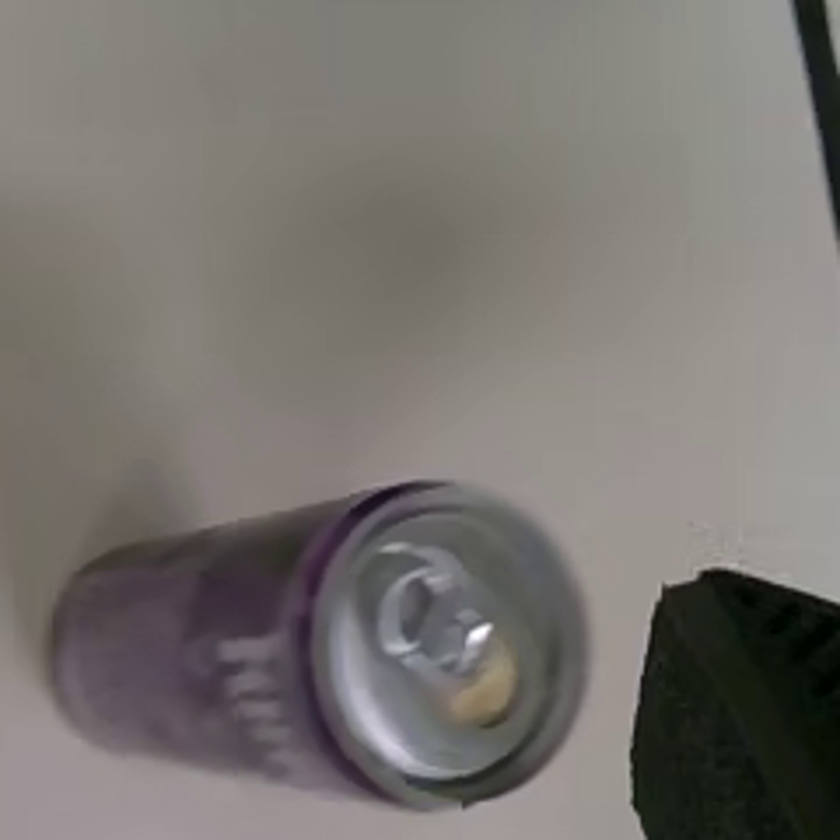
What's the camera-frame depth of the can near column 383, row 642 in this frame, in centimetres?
22.4
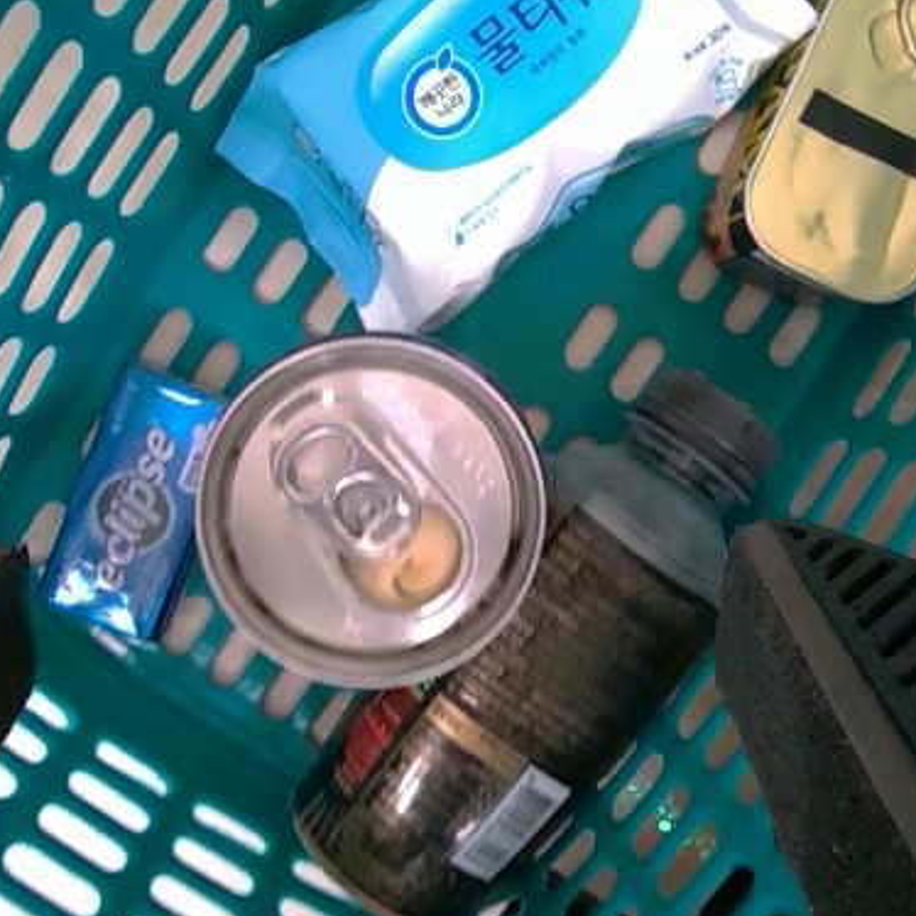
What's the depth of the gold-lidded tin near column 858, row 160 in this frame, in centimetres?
24.9
